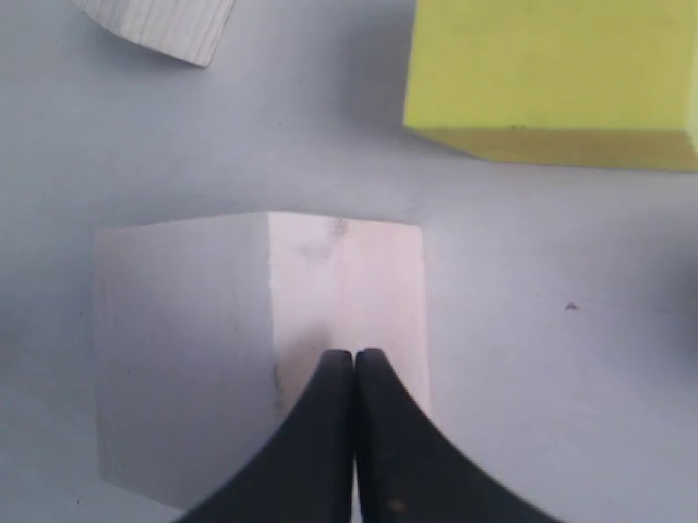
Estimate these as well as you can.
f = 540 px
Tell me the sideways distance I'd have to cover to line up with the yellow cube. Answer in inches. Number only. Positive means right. +1.6
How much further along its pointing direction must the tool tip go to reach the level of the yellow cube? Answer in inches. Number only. 0.4
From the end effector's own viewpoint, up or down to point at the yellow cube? up
